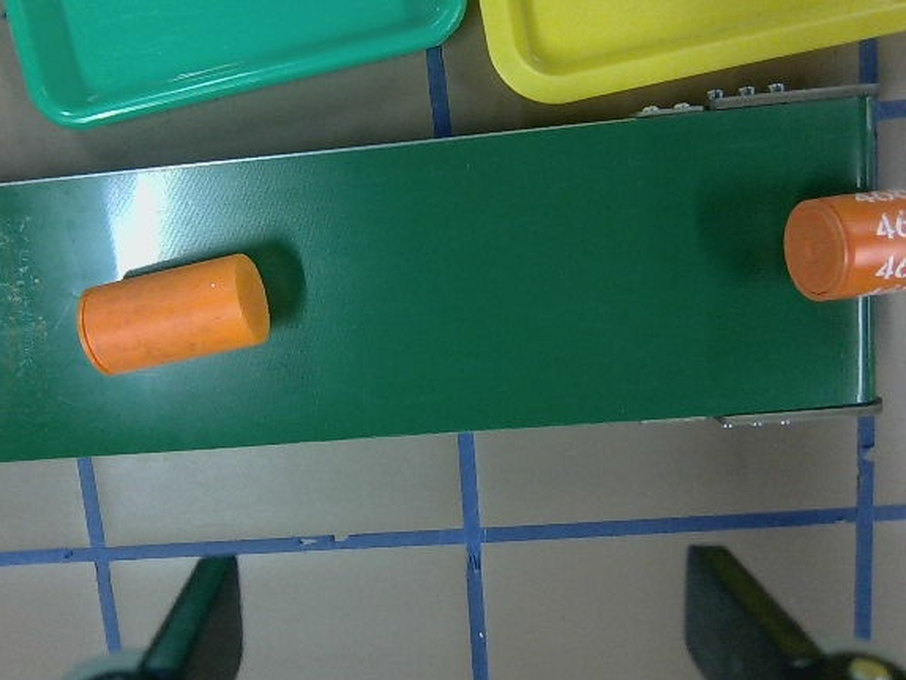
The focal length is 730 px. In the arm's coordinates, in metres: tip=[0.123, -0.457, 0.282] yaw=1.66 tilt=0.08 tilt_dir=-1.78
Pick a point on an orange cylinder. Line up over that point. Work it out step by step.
Orange cylinder: at (199, 310)
Spot straight below the gripper: (460, 378)
Gap right in the image ≈ -0.124 m
Gap up in the image ≈ 0.039 m
Image right, in the arm's axes = (cos(yaw), sin(yaw)) = (cos(1.66), sin(1.66)) = (-0.089, 0.996)
Image up, in the arm's axes = (-sin(yaw), cos(yaw)) = (-0.996, -0.089)
Move = gap right × image right + gap up × image up = -0.124 × (-0.089, 0.996) + 0.039 × (-0.996, -0.089) = (-0.028, -0.127) m
New position = tip + move = (0.123, -0.457) + (-0.028, -0.127) = (0.095, -0.584) m
Length of the move = √((-0.028)² + (-0.127)²) = 0.130 m
Lined up before moving (within 0.02 m)? 0.130 ≥ 0.02, so no
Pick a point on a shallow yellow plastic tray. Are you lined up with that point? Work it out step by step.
Shallow yellow plastic tray: at (595, 10)
Spot straight below the gripper: (460, 378)
Gap right in the image ≈ 0.078 m
Gap up in the image ≈ 0.196 m
Image right, in the arm's axes = (cos(yaw), sin(yaw)) = (cos(1.66), sin(1.66)) = (-0.089, 0.996)
Image up, in the arm's axes = (-sin(yaw), cos(yaw)) = (-0.996, -0.089)
Move = gap right × image right + gap up × image up = 0.078 × (-0.089, 0.996) + 0.196 × (-0.996, -0.089) = (-0.202, 0.060) m
New position = tip + move = (0.123, -0.457) + (-0.202, 0.060) = (-0.079, -0.397) m
Length of the move = √((-0.202)² + 0.060²) = 0.211 m
Lined up (within 0.02 m)? 0.211 ≥ 0.02, so no
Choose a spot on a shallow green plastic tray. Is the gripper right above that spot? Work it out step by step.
Shallow green plastic tray: at (136, 19)
Spot straight below the gripper: (460, 378)
Gap right in the image ≈ -0.184 m
Gap up in the image ≈ 0.200 m
Image right, in the arm's axes = (cos(yaw), sin(yaw)) = (cos(1.66), sin(1.66)) = (-0.089, 0.996)
Image up, in the arm's axes = (-sin(yaw), cos(yaw)) = (-0.996, -0.089)
Move = gap right × image right + gap up × image up = -0.184 × (-0.089, 0.996) + 0.200 × (-0.996, -0.089) = (-0.183, -0.201) m
New position = tip + move = (0.123, -0.457) + (-0.183, -0.201) = (-0.060, -0.658) m
Length of the move = √((-0.183)² + (-0.201)²) = 0.272 m
Lined up (within 0.02 m)? 0.272 ≥ 0.02, so no
